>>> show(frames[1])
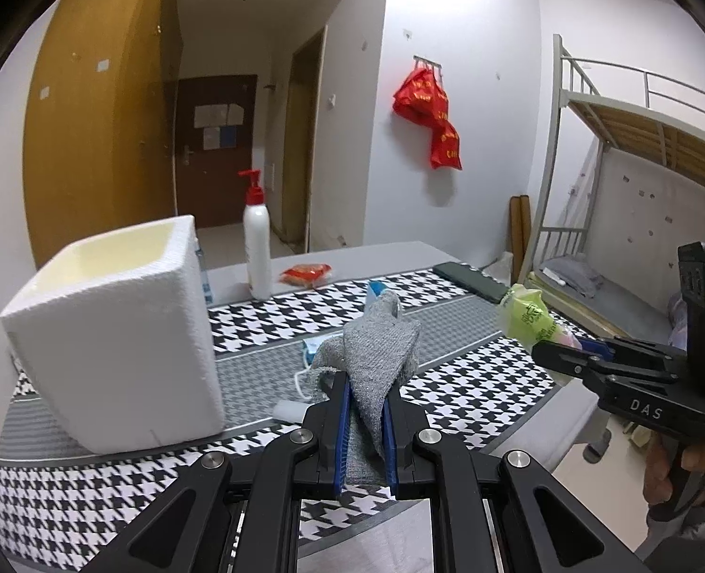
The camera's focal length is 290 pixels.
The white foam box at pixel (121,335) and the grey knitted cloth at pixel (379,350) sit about 17 centimetres from each other.
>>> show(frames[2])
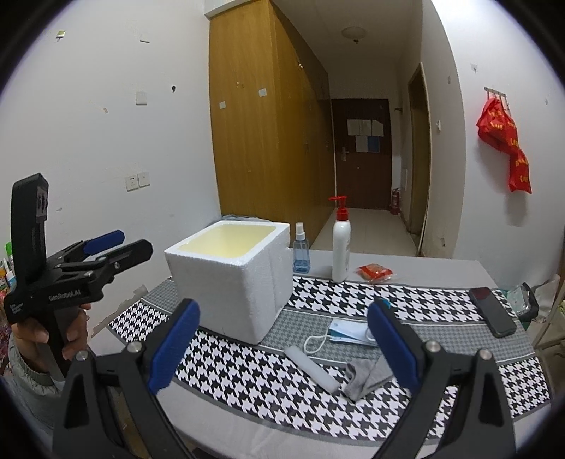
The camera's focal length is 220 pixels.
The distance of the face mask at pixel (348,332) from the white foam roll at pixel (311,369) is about 10 centimetres.
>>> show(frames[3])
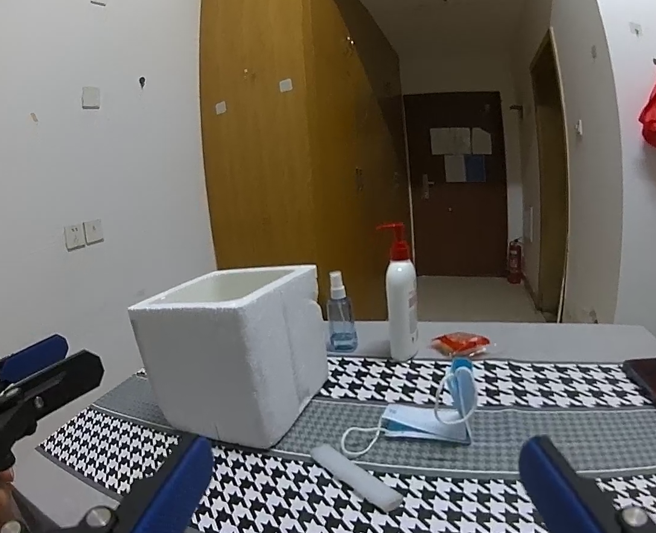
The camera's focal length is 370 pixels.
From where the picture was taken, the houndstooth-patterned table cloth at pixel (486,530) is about 21 centimetres away.
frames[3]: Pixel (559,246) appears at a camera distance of 247 centimetres.
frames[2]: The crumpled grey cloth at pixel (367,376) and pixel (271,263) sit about 23 centimetres from each other.
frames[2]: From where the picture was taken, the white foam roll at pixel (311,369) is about 28 centimetres away.
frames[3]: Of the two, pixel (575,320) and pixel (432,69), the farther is pixel (432,69).
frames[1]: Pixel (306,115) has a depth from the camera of 244 centimetres.
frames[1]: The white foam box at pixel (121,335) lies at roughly 15 centimetres from the camera.
